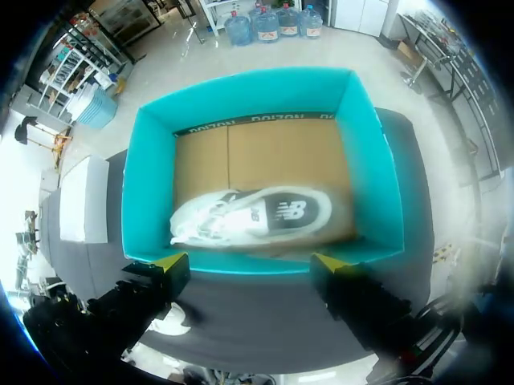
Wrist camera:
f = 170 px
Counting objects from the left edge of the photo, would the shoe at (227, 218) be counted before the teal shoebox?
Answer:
yes
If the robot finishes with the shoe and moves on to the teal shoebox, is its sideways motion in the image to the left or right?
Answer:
right
